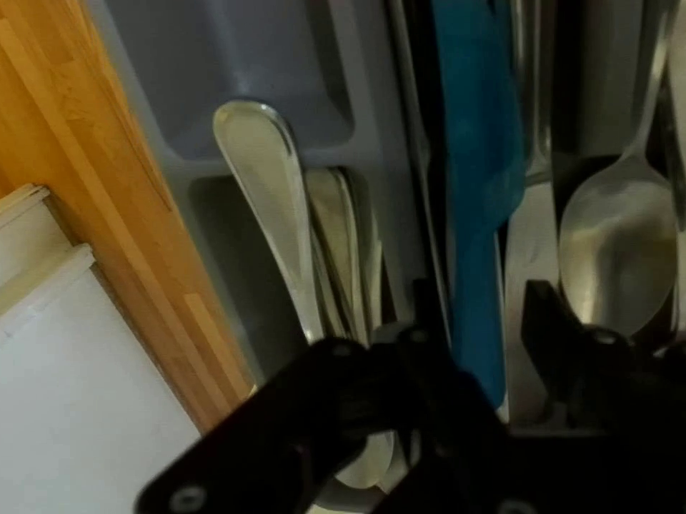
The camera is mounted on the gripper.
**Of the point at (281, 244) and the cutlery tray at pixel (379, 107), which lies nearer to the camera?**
The cutlery tray at pixel (379, 107)

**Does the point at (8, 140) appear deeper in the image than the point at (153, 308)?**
Nope

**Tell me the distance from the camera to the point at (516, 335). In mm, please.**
201 millimeters

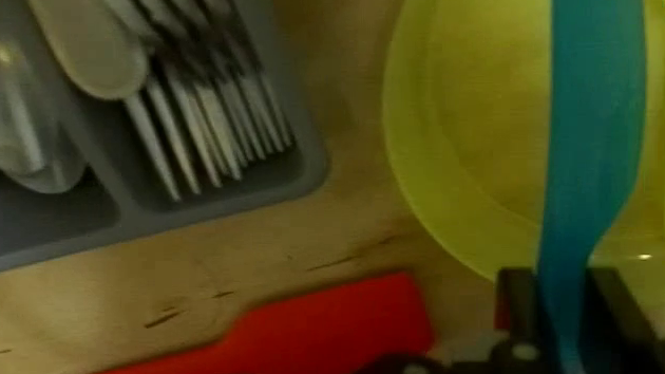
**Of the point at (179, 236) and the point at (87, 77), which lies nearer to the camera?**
The point at (87, 77)

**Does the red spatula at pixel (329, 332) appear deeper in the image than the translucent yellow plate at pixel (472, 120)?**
Yep

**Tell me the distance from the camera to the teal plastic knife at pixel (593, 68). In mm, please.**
144 millimeters

